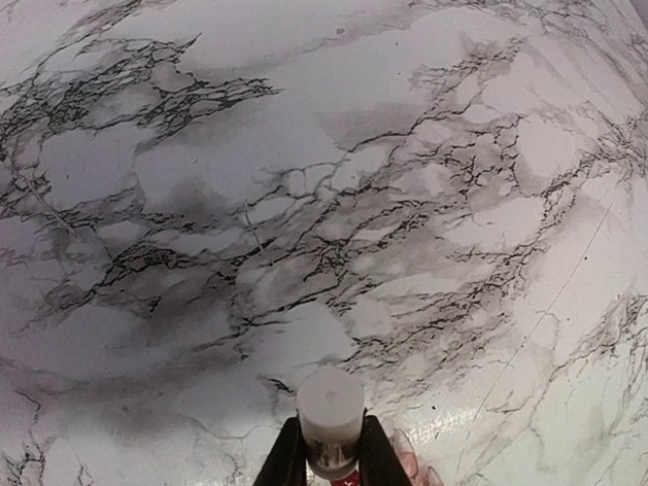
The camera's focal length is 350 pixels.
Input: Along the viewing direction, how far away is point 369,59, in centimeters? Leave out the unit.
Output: 17.1
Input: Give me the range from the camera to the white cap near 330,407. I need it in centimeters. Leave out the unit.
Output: 6.8
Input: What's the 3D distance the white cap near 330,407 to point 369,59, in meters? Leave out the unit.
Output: 0.171
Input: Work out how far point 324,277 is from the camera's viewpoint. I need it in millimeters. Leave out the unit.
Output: 149
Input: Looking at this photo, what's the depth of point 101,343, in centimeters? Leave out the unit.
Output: 12.6
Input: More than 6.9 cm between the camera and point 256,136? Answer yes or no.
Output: Yes.
